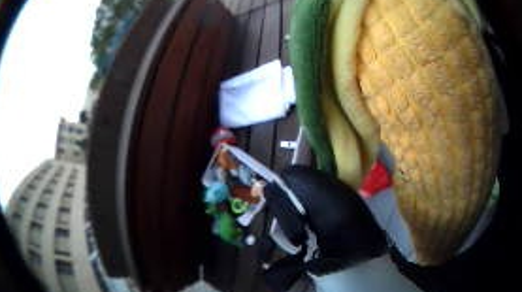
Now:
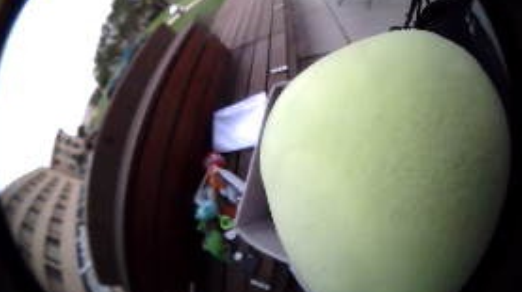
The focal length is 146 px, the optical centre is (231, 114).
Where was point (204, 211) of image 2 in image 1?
[214, 194]
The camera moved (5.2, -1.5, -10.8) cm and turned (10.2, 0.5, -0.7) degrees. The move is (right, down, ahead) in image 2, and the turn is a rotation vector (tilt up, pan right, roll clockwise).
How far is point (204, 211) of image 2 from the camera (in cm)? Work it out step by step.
Same point in image 1: (214, 194)
Lens distortion: too large to triangulate
Depth ≈ 68.0 cm
